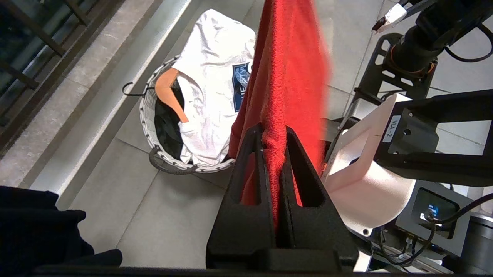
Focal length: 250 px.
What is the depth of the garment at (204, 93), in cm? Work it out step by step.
Real size ≈ 43.0 cm
Opposite edges: (184, 162), (227, 17)
Apparent size = √((227 − 184)² + (162 − 17)²) = 151 px
Distance = focal length × real size / apparent size = 250 × 43.0 / 151 = 71.2 cm
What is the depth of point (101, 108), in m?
0.900
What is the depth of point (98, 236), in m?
0.951
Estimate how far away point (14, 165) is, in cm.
72.8
